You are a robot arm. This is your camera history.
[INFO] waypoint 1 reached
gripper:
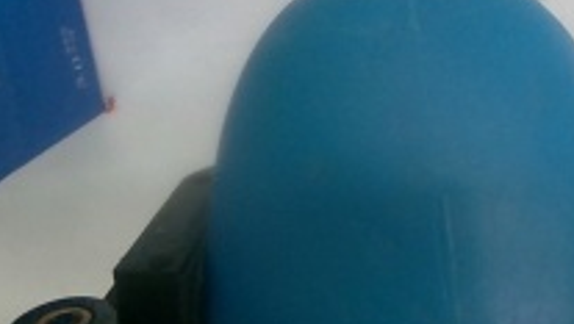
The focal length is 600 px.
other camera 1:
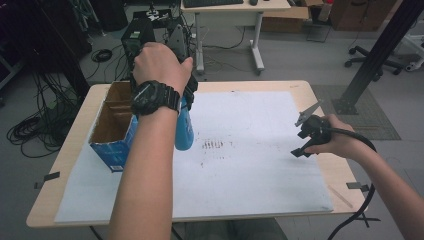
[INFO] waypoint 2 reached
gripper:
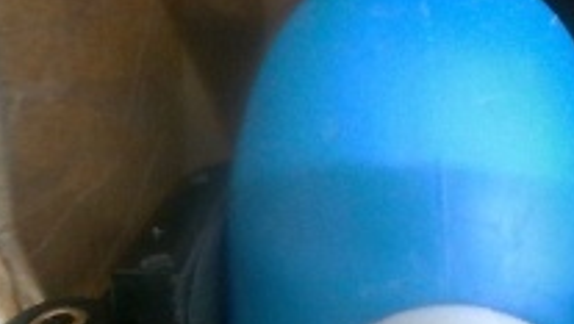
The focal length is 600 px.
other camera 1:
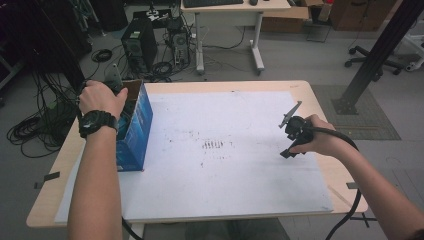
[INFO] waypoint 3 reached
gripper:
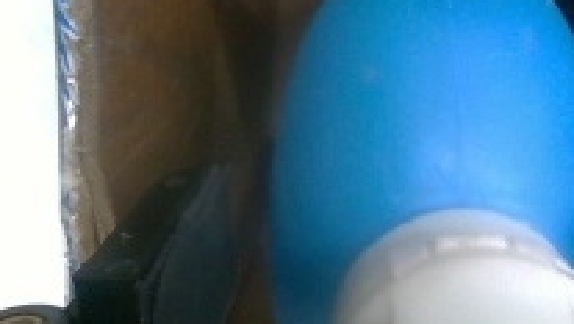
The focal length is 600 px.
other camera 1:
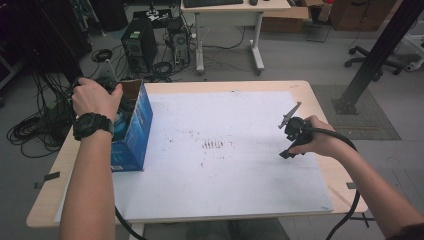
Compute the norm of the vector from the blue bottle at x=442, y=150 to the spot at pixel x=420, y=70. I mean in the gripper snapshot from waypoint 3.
1.1 cm.
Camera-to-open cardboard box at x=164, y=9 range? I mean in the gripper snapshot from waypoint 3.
11.1 cm.
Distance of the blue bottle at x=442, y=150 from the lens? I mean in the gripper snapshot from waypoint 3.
6.9 cm.
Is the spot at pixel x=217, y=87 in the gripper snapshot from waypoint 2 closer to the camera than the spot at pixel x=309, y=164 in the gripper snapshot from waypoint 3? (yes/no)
No.
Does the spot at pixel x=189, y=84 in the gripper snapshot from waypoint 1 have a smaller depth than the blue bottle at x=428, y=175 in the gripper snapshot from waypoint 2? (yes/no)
No.
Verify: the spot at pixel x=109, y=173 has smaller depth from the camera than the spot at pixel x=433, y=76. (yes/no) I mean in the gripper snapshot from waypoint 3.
No.
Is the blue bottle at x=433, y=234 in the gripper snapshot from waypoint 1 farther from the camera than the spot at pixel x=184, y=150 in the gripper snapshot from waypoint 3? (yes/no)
No.
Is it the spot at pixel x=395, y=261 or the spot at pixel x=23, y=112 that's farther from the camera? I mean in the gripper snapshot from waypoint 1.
The spot at pixel x=23, y=112.
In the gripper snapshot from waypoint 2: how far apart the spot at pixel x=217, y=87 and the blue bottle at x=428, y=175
10.3 cm.
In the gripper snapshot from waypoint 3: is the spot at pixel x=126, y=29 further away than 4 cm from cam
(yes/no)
Yes.
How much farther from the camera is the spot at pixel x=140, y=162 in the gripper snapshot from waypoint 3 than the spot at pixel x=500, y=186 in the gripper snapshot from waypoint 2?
2.5 cm.
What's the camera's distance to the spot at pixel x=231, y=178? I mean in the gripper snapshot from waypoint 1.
8.1 cm.
